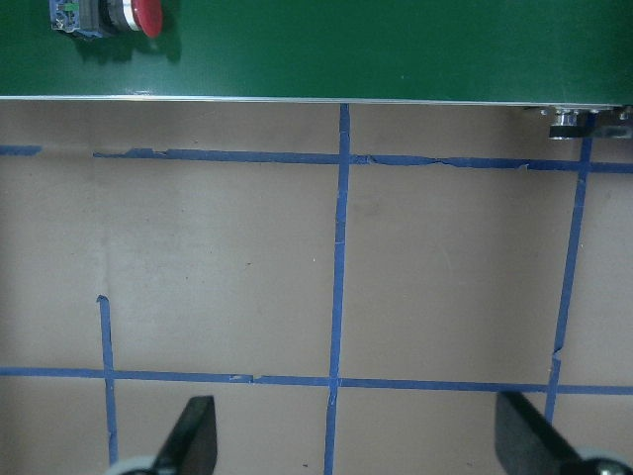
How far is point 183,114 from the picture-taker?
17.57 inches

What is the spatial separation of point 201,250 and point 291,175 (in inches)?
4.79

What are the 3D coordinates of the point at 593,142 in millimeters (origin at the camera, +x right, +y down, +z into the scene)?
(267, -91, 448)

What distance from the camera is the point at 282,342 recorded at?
49.1 centimetres

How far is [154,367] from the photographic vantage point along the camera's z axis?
49.8 centimetres

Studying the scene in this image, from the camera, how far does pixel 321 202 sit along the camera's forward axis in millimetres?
462

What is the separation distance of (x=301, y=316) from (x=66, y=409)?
0.286 meters

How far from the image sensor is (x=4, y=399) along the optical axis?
0.507 m

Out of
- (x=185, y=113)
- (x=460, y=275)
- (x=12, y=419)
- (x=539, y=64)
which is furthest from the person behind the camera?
(x=12, y=419)

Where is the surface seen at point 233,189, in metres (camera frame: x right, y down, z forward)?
(-0.089, -0.045, 0.460)

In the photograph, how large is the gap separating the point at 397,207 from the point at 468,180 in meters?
0.075

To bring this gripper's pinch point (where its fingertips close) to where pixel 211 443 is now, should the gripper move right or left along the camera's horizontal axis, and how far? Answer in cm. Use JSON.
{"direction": "left", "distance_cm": 4.5}

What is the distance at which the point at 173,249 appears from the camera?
472 mm

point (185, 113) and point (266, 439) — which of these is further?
point (266, 439)

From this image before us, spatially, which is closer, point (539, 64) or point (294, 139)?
point (539, 64)

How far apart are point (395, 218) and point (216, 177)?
0.606 feet

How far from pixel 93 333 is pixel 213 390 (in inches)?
5.59

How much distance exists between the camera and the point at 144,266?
0.476 m

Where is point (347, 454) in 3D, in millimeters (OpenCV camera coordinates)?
(28, 249, 515)

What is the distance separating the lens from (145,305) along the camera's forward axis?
48.4 cm

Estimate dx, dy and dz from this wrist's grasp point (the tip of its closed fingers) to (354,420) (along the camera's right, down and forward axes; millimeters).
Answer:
(25, 146, 348)

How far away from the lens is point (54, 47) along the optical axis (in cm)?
37.1

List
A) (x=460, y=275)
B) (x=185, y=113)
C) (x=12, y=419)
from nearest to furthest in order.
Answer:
(x=185, y=113)
(x=460, y=275)
(x=12, y=419)

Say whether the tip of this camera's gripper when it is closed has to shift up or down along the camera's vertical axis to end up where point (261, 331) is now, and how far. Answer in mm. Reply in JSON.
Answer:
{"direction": "down", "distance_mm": 43}

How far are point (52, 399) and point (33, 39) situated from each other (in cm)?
37.5

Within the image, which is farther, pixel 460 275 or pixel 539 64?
pixel 460 275

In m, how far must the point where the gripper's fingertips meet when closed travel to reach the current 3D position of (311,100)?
0.277
